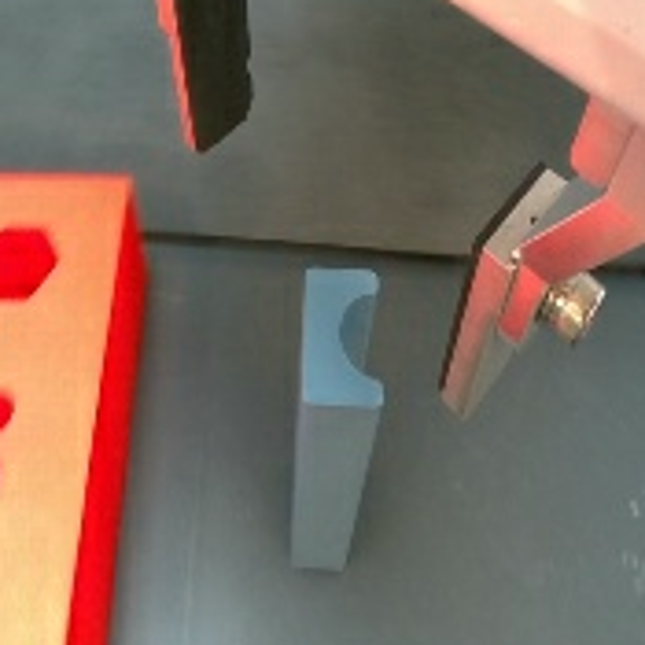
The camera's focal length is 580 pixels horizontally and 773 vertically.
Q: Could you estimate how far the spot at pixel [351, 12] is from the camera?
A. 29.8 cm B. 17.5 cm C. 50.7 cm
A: A.
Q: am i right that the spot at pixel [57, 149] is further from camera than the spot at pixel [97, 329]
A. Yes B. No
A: A.
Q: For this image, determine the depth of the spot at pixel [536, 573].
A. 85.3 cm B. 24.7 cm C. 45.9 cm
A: B.
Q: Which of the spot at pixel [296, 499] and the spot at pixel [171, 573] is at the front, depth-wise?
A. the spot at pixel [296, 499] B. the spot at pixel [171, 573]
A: A.
